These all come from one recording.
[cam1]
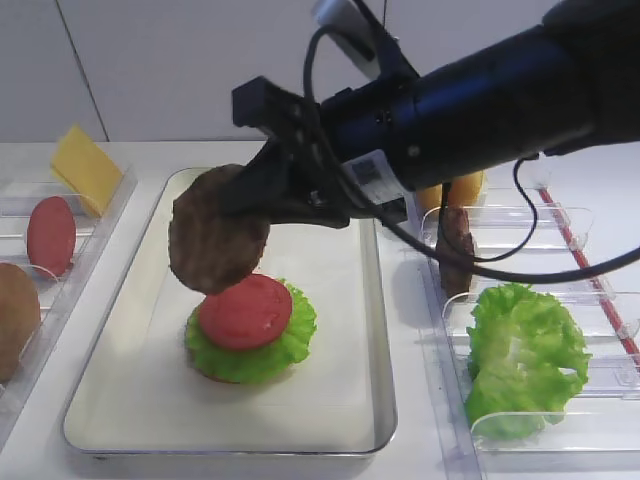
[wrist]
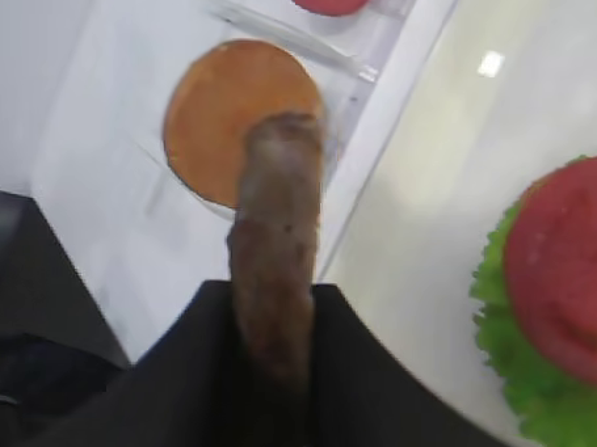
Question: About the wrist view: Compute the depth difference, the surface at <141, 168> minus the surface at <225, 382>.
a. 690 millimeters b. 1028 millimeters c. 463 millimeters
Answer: c

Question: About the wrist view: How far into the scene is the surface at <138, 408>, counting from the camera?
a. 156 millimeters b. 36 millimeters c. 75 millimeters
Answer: c

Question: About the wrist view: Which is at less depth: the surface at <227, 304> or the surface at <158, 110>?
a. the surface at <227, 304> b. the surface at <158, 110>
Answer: a

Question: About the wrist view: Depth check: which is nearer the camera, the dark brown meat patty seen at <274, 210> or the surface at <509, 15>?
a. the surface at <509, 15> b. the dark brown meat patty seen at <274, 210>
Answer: b

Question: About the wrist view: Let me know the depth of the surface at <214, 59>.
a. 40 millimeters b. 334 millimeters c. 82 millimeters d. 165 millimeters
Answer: b

